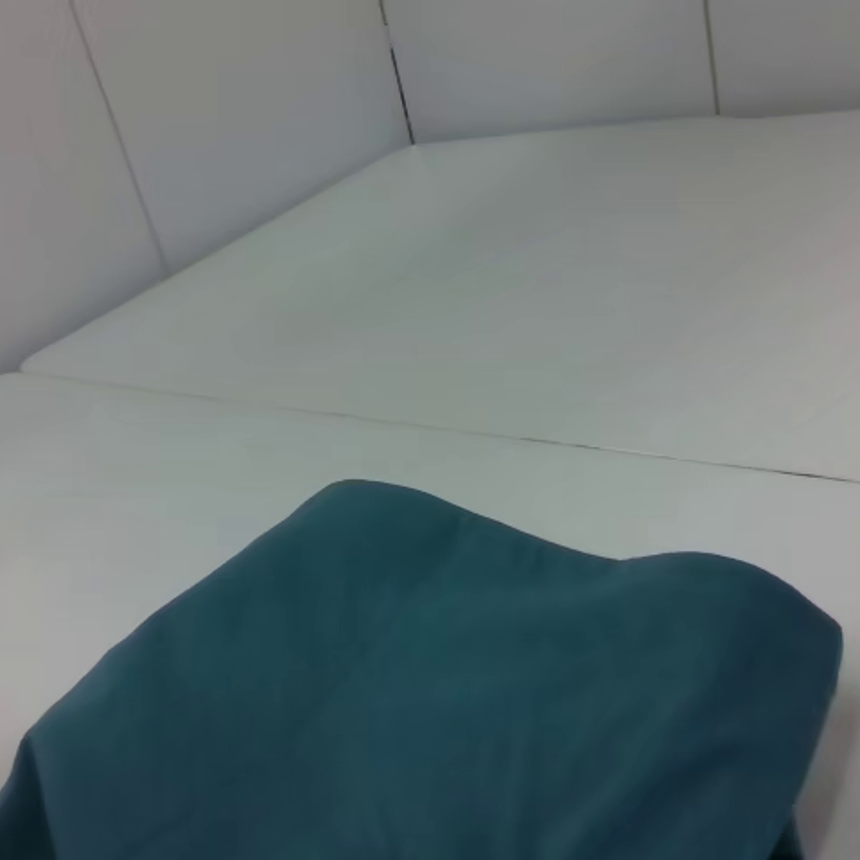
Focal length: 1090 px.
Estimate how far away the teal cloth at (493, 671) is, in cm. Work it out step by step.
Real size ≈ 26.6 cm
Edge pixels: (90, 671), (835, 671)
Apparent size = 835 − 90 = 745 px
Distance from the camera = focal length × real size / apparent size = 1090 × 26.6 / 745 = 38.9 cm
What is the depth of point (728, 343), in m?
0.628
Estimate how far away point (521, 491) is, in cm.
54.8
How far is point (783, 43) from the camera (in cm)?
97.2
